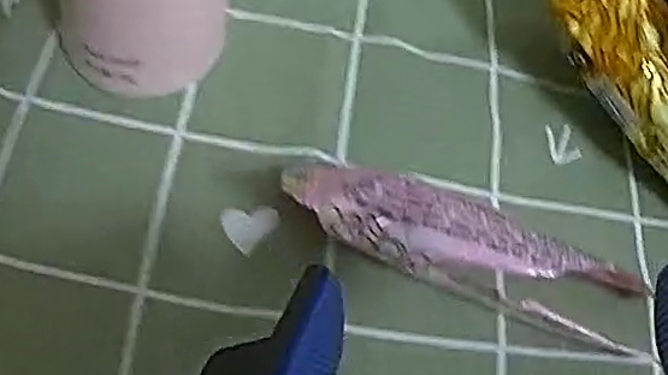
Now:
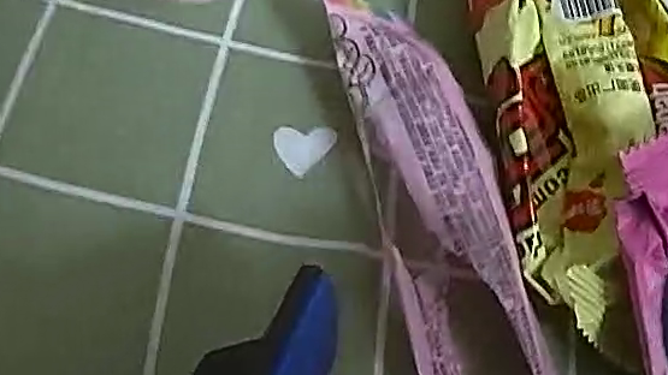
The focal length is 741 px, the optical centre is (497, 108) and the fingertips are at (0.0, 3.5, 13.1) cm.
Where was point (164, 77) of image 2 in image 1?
[125, 166]
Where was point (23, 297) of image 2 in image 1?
[10, 362]
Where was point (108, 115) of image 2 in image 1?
[78, 201]
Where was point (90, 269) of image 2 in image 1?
[68, 337]
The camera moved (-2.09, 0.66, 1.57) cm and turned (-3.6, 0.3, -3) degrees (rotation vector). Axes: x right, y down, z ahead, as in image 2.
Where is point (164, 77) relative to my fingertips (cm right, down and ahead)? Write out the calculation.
In image 1: (125, 166)
Lens distortion: too large to triangulate
Depth: about 16.3 cm
Right of the camera: about -7.9 cm
Down from the camera: about -0.7 cm
From the fingertips = (right, down, depth) - fingertips = (-7.9, -0.7, 16.3) - (0.0, 3.5, 13.1) = (-7.9, -4.2, 3.2) cm
Is that point where the fingertips would close? no
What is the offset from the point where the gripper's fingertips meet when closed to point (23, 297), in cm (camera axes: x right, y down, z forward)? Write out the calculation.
In image 1: (10, 362)
Lens distortion: too large to triangulate
Depth: about 12.4 cm
Right of the camera: about -9.6 cm
Down from the camera: about 3.8 cm
From the fingertips = (right, down, depth) - fingertips = (-9.6, 3.8, 12.4) - (0.0, 3.5, 13.1) = (-9.6, 0.3, -0.7) cm
Is that point where the fingertips would close? no
